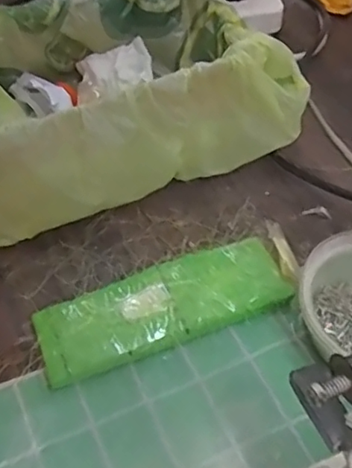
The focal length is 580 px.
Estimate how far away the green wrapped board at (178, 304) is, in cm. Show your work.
Edges: (41, 354), (278, 265)
Actual span ≈ 18.2 cm
Span in pixels = sqrt((278 - 41)^2 + (354 - 265)^2) = 253 px
Depth = focal length * actual span / span in pixels = 580 * 18.2 / 253 = 41.7 cm
